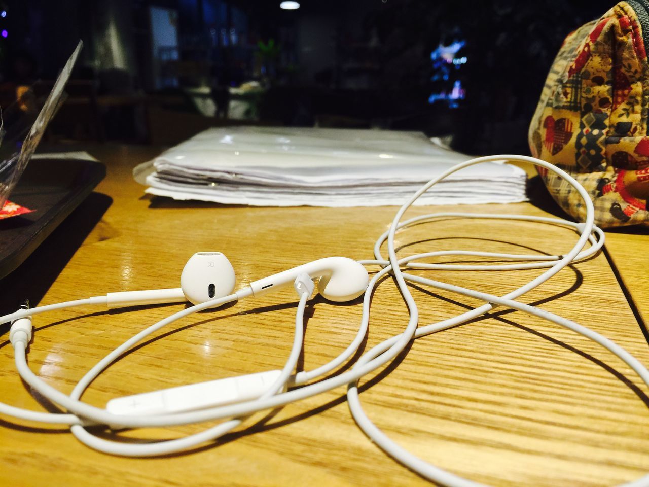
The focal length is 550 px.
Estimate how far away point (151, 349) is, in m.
0.137
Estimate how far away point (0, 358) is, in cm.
13.3
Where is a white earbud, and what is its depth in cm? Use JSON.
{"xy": [192, 284], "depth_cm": 15.2}
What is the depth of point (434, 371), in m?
0.130
